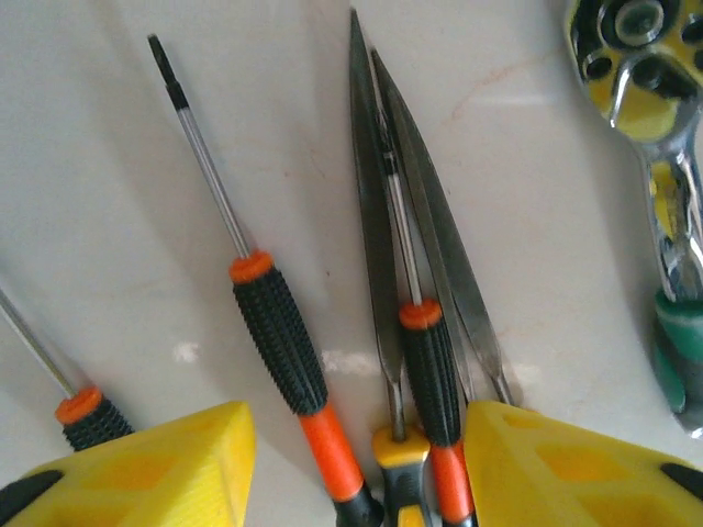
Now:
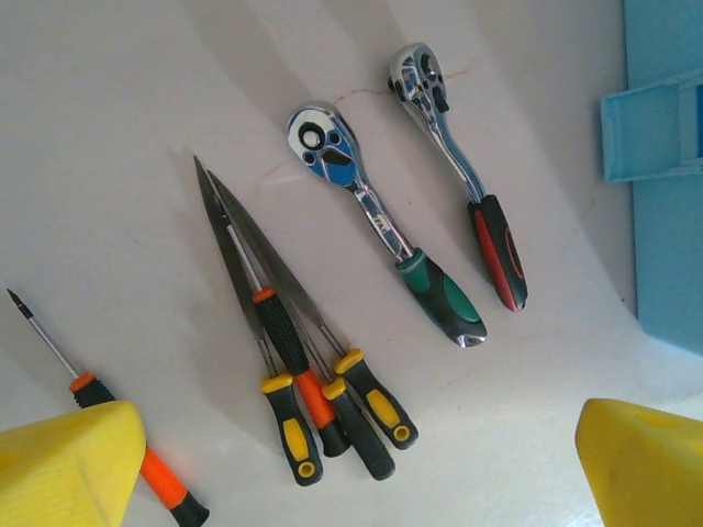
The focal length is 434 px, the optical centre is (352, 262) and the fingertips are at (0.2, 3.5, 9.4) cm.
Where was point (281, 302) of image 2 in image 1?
[449, 332]
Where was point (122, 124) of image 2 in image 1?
out of view
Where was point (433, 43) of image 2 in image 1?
out of view
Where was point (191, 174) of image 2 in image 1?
[338, 49]
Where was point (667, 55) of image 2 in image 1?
out of view
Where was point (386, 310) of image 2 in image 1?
[597, 361]
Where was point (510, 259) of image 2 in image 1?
out of view
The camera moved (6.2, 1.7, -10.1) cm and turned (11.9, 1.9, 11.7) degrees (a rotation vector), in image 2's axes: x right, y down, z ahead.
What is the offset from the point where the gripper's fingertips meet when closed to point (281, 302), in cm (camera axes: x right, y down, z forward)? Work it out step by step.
Match in image 1: (449, 332)
Lens distortion: small
Corrected for the turn = (449, 332) rotated by (-11.9, -1.9, -11.7) degrees = (461, 406)
Disparity in x = 461 - 281 = 180 px
Pixels from centre = 461 - 352 = 109 px
Depth = (focal length * move right - pixels from centre * move ahead) / disparity = (434 * 6.2 - 109 * (-10.1)) / 180 = (2690.8 - (-1100.9)) / 180 = 3791.7 / 180 = 21.1 cm
Right of the camera = (x - centre x) * depth / focal length = (281 - 352) * 21.1 / 434 = -3.5 cm
Down from the camera = (y - centre y) * depth / focal length = (302 - 262) * 21.1 / 434 = 1.9 cm
Offset = (right, down, depth) - fingertips = (-3.5, 1.9, 21.1) - (0.2, 3.5, 9.4) = (-3.7, -1.6, 11.7) cm
Between the fingers? no
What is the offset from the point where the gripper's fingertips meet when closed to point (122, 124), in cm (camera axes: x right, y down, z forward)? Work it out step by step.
Match in image 1: out of view, so can't triangulate
Depth: about 19.6 cm
Right of the camera = (x - centre x) * depth / focal length = (122 - 352) * 19.6 / 434 = -10.4 cm
Down from the camera = (y - centre y) * depth / focal length = (124 - 262) * 19.6 / 434 = -6.2 cm
Offset = (right, down, depth) - fingertips = (-10.4, -6.2, 19.6) - (0.2, 3.5, 9.4) = (-10.6, -9.7, 10.2) cm
Between the fingers? no
